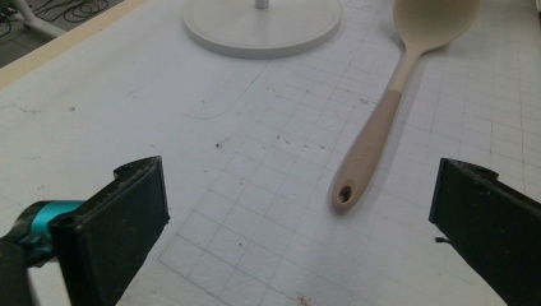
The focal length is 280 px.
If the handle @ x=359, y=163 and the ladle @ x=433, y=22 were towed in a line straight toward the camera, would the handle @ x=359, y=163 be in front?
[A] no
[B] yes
B
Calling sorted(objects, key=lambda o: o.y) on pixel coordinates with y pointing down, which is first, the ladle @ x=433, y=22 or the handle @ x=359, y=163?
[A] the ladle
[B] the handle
A
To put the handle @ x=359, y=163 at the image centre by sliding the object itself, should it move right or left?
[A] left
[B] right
A
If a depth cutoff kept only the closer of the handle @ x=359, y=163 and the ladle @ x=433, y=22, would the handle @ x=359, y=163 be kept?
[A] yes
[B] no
A
